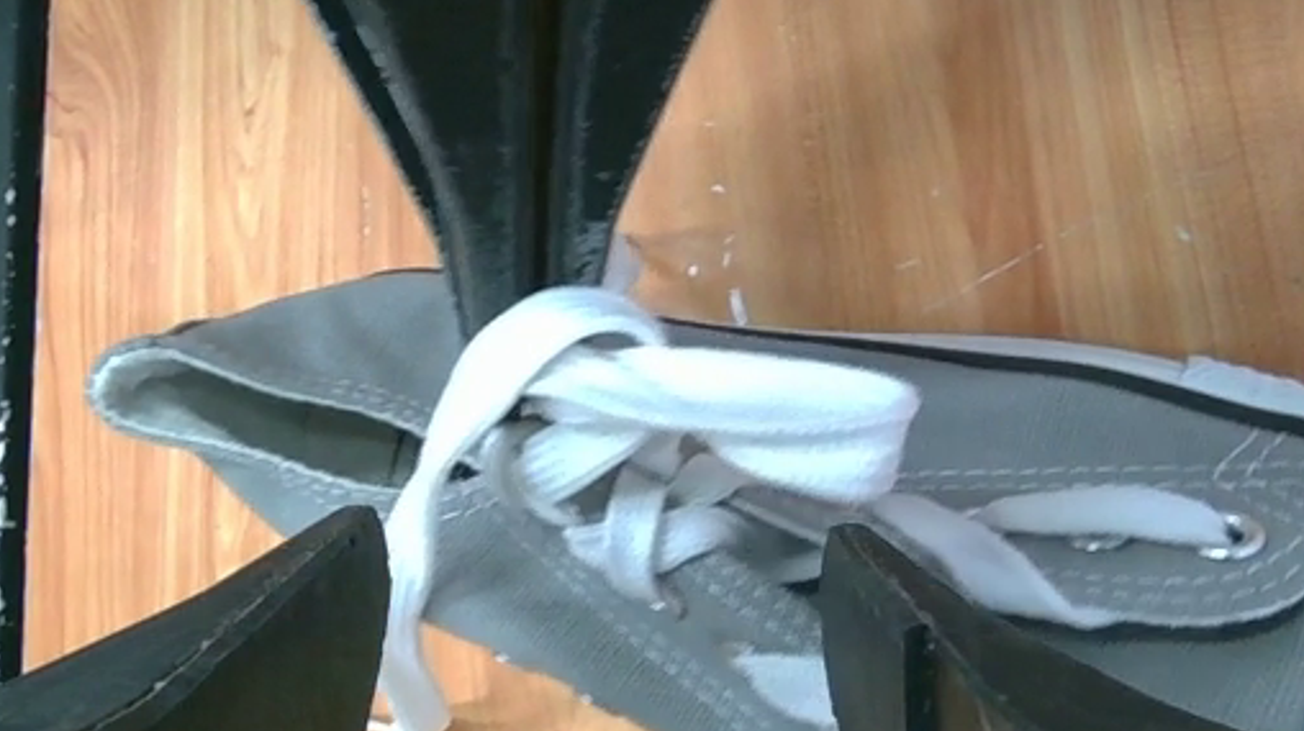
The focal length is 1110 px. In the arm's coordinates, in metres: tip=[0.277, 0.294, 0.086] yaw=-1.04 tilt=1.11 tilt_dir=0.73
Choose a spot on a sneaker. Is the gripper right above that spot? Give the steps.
Sneaker: pixel (1256, 545)
Where the gripper would land: (619, 545)
Error right in the picture ≈ 0.082 m
Error up in the picture ≈ -0.001 m
Picture right, in the arm's axes = (cos(yaw), sin(yaw)) = (cos(-1.04), sin(-1.04)) = (0.506, -0.862)
Picture up, in the arm's axes = (-sin(yaw), cos(yaw)) = (0.862, 0.506)
Move = error right * picture right + error up * picture up = 0.082 * (0.506, -0.862) + (-0.001) * (0.862, 0.506) = (0.041, -0.071) m
Target = tip + move = (0.277, 0.294) + (0.041, -0.071) = (0.318, 0.223) m
Distance to move = sqrt(0.041^2 + (-0.071)^2) = 0.082 m
Lined up (within 0.02 m)? 0.082 >= 0.02, so no
